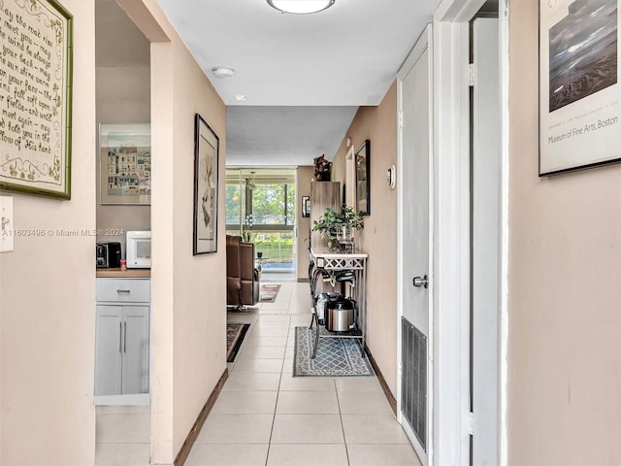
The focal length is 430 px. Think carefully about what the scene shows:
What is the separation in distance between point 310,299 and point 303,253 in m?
2.27

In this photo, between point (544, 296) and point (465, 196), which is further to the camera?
point (465, 196)

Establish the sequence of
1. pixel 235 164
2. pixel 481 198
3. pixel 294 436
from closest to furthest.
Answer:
pixel 481 198, pixel 294 436, pixel 235 164

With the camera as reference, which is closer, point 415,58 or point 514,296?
point 514,296

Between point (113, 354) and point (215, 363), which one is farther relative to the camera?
point (215, 363)

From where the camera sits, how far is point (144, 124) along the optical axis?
2.85 metres

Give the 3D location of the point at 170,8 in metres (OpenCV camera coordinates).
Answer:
(-0.62, -0.99, 1.88)

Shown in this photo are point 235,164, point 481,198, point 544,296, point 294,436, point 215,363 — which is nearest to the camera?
point 544,296

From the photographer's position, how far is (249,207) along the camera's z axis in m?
9.15

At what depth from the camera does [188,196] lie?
7.64 feet

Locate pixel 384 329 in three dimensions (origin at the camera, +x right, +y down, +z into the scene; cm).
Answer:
(56, 72, 320)

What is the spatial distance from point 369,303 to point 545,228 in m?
2.90

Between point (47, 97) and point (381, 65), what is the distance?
78.3 inches

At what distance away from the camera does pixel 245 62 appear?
2.50 m

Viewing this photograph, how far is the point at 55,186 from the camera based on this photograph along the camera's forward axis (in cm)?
106

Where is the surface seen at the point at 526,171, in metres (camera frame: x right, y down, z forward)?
(0.60, -0.17, 1.19)

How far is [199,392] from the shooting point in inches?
102

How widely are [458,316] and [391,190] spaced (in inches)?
47.3

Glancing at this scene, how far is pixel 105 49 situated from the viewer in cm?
254

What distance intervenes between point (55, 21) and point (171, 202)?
106cm

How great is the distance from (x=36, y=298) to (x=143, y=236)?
1.71 metres

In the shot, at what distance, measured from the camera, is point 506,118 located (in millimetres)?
1296

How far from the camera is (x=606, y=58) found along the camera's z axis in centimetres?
86
